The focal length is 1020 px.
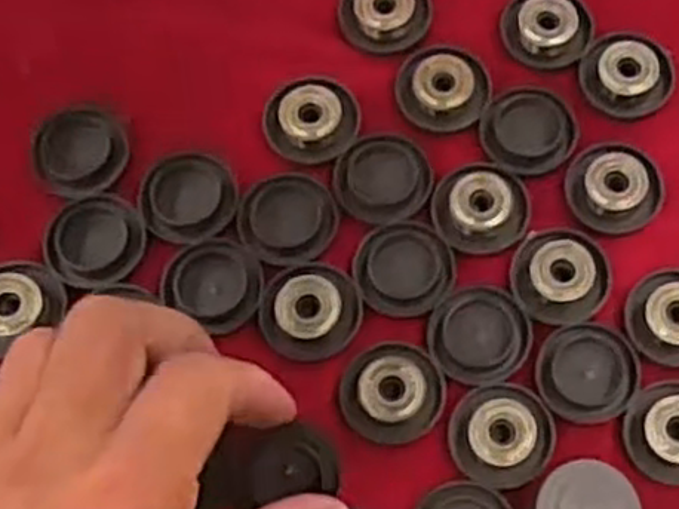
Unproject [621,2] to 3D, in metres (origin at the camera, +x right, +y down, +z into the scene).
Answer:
(0.106, -0.094, 0.382)

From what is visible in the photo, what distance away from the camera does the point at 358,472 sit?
12.57 inches

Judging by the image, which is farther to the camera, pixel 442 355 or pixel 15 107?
pixel 15 107

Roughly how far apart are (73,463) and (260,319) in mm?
103

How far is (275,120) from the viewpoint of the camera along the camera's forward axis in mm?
365

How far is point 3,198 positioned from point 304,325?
113 mm

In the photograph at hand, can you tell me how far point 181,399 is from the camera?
260 millimetres

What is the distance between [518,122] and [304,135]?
0.074m

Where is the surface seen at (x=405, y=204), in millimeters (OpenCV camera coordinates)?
(23, -17, 350)

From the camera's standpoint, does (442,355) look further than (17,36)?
No

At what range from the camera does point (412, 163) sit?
1.165 feet

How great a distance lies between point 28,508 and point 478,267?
160mm

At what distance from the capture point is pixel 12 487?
25.5 cm

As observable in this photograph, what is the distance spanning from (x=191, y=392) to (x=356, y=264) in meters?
0.096

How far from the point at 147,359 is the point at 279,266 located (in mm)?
74

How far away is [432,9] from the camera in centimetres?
38.2

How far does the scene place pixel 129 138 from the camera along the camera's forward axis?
1.214 feet

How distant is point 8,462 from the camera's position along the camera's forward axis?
26.2cm

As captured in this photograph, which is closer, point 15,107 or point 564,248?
point 564,248

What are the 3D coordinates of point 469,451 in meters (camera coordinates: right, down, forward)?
(0.041, 0.062, 0.317)

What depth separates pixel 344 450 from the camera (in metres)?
0.323
